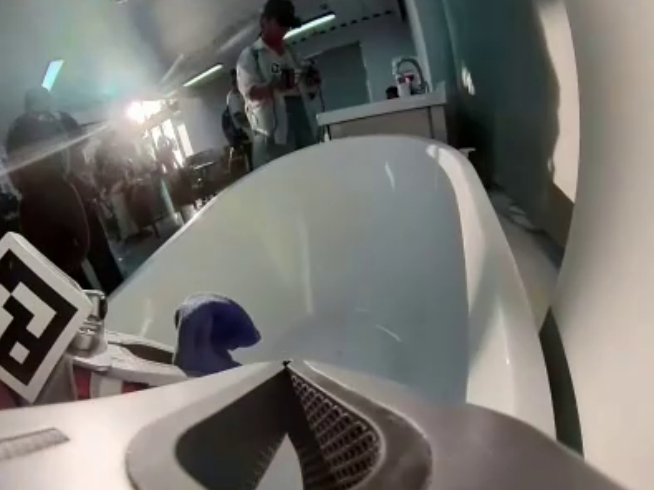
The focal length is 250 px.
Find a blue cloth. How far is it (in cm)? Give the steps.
Location: (214, 325)
Edges: (177, 333), (258, 336)
Apparent span = √((258 − 177)² + (336 − 333)²) = 81 px
Physical span ≈ 7.0 cm
Depth = focal length × physical span / apparent span = 250 × 7.0 / 81 = 21.6 cm
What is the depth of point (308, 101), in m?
1.436
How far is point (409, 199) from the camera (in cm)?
66.1
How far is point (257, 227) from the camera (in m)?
0.777
